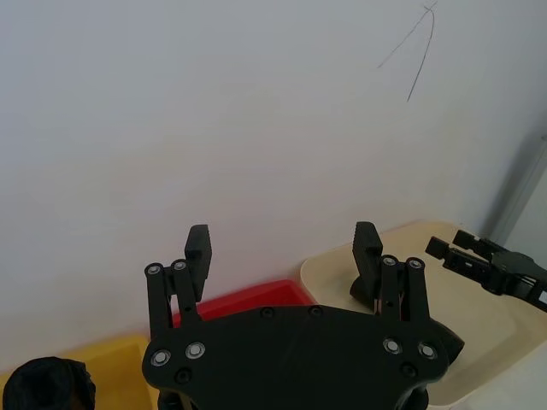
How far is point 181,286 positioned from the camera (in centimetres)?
14.0

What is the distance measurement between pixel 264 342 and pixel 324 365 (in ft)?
0.061

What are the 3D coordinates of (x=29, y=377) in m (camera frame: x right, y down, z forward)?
(-0.170, 0.117, 0.232)

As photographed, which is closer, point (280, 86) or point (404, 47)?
point (280, 86)

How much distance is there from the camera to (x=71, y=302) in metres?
0.340

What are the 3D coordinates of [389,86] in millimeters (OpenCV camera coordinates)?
(149, -159, 434)

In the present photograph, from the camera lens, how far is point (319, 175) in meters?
0.441

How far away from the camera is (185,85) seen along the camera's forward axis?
302 mm

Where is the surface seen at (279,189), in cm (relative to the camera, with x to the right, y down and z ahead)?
(0.7, -2.4, 41.6)

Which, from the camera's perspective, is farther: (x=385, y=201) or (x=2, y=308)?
(x=385, y=201)

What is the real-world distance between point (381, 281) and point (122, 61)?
0.258m

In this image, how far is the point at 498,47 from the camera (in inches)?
20.19

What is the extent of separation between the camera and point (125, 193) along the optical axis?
1.042 ft

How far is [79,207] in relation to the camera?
302 millimetres

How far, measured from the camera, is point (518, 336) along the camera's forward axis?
1.643ft

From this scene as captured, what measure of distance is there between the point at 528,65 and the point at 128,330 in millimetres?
748

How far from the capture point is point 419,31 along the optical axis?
0.417 m

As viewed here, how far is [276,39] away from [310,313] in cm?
29.5

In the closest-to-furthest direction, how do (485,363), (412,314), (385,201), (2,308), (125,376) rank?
(412,314), (2,308), (125,376), (485,363), (385,201)

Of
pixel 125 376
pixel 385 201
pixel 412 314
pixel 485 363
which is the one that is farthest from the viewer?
pixel 385 201

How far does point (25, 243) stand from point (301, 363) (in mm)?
299

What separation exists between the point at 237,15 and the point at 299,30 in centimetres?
6.9

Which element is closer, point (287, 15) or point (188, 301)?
point (188, 301)
